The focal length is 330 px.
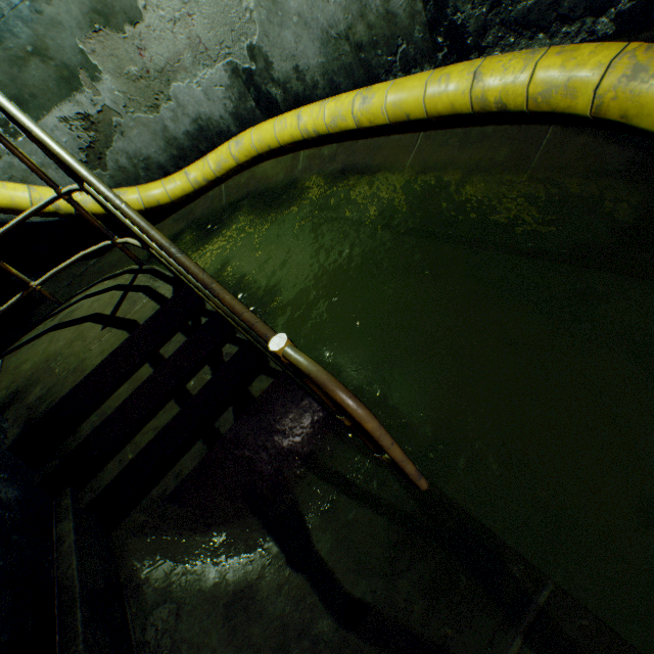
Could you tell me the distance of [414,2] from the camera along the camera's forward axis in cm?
293

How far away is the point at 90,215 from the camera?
2.53 metres

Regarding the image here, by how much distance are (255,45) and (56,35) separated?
8.76ft

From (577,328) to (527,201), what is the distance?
1110 millimetres

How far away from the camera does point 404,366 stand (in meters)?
2.22

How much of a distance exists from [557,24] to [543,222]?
153 centimetres

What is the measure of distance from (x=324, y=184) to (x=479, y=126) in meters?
1.90

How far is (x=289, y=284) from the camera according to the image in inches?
137

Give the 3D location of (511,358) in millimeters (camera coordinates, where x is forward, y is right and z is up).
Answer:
(1932, 1090, -184)

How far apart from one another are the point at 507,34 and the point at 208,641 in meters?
4.38

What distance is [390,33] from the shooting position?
325cm

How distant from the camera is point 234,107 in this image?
4.93 metres

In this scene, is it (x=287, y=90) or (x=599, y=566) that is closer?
(x=599, y=566)

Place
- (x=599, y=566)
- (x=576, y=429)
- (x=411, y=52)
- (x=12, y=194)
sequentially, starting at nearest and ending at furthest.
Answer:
(x=599, y=566) → (x=576, y=429) → (x=411, y=52) → (x=12, y=194)

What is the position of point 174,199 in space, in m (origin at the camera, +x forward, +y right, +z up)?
(5.51, -2.58, 2.14)

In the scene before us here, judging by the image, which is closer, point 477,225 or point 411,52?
point 477,225

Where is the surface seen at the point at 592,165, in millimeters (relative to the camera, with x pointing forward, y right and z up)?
(2291, 1858, 1135)

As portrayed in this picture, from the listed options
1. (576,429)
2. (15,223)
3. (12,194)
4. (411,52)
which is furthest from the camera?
(12,194)

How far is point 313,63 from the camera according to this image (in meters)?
4.02

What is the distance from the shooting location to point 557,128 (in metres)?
2.52

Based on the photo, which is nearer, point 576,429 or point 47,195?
point 576,429

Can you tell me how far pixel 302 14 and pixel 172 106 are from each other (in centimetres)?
252

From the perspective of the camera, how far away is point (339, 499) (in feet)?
5.66
